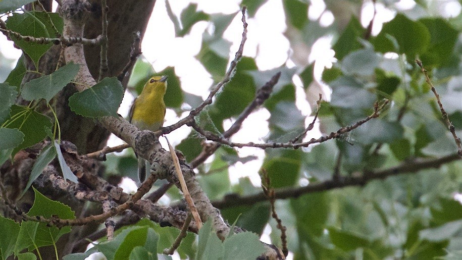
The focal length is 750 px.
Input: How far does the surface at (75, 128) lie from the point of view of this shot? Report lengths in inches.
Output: 26in
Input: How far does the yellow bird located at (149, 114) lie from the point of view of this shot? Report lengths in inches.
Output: 37in
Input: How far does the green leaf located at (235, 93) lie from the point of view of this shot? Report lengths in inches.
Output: 32in
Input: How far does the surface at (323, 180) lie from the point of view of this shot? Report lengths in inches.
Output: 33in
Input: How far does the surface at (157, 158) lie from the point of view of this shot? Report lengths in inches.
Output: 21in
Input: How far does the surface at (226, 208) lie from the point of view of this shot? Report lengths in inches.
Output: 32in
